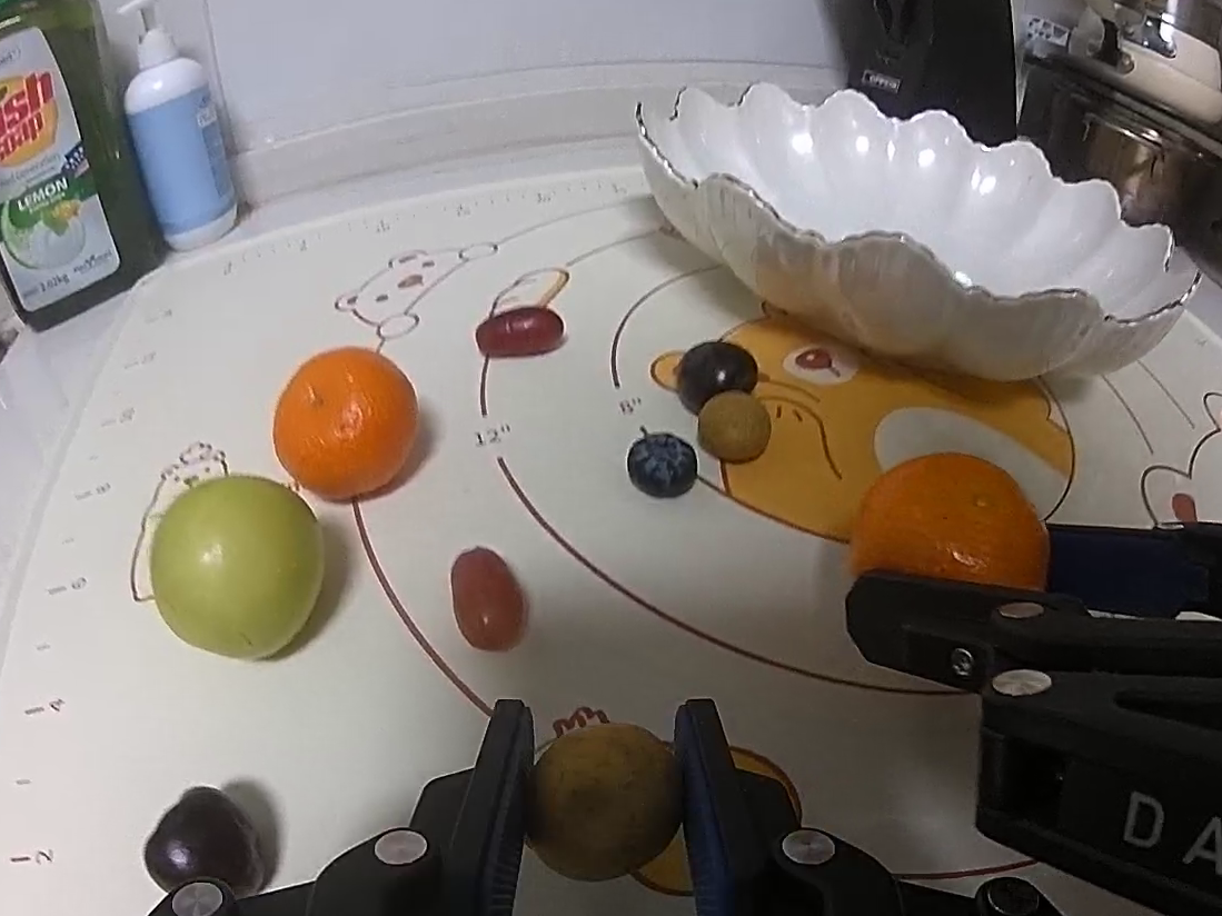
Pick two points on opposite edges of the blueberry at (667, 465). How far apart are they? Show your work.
Actual span ≈ 2.1 cm
Edges: (627, 465), (696, 465)
Span in pixels = 696 - 627 = 69 px
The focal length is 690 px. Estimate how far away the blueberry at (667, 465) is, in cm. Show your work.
Distance = focal length * actual span / span in pixels = 690 * 2.1 / 69 = 21.0 cm
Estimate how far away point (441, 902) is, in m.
0.07
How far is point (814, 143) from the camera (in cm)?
36.2
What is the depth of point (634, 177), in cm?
41.0
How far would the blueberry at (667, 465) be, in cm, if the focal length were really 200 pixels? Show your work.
Distance = focal length * actual span / span in pixels = 200 * 2.1 / 69 = 6.1 cm
